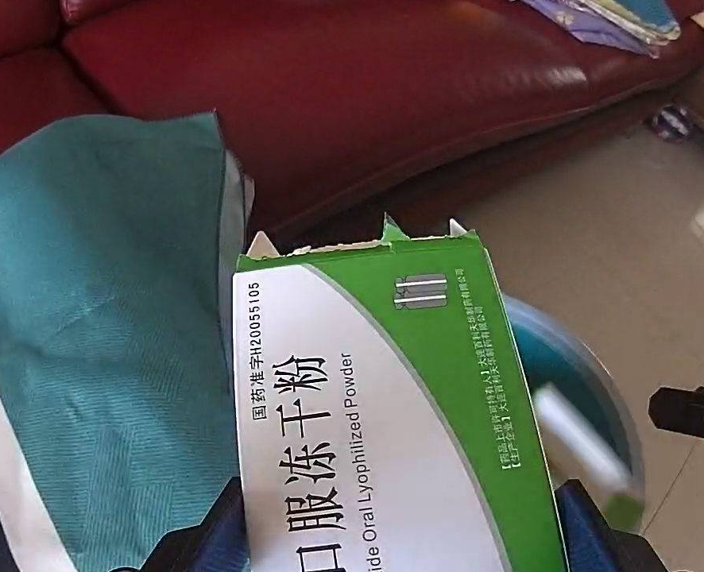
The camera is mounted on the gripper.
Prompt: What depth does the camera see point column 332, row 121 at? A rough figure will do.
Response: 50 cm.

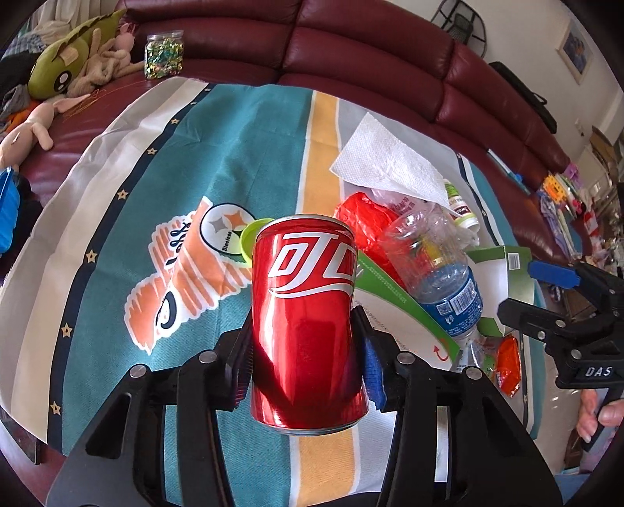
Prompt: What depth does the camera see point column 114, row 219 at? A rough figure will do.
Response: 23 cm.

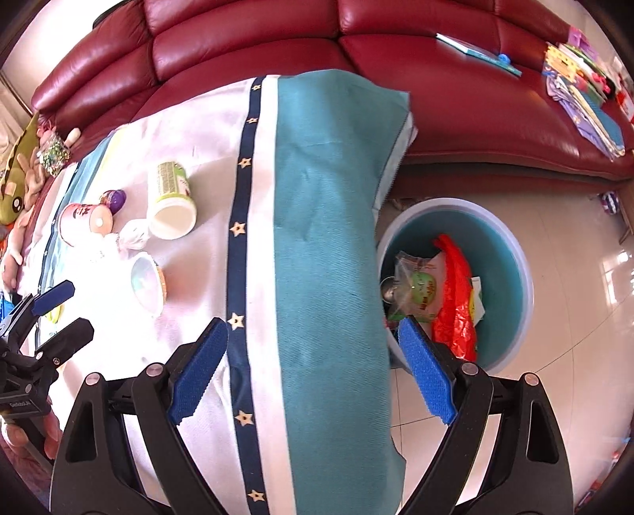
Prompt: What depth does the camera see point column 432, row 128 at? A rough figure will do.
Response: 39 cm.

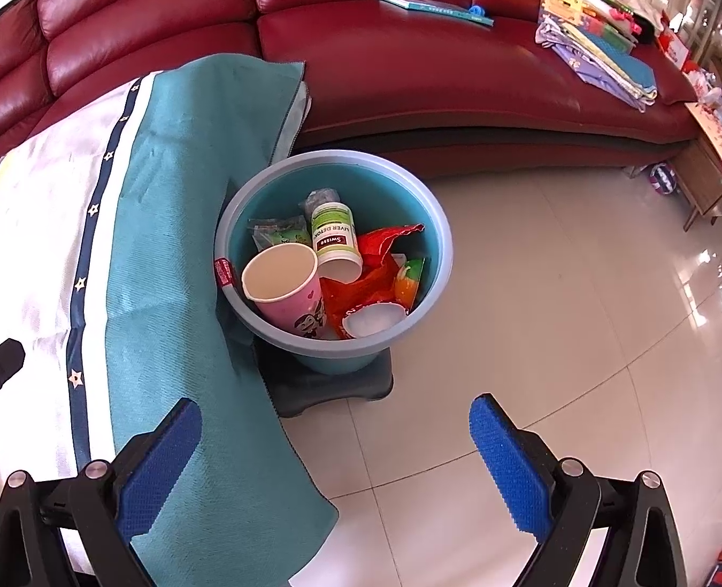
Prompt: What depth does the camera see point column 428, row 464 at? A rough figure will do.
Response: 62 cm.

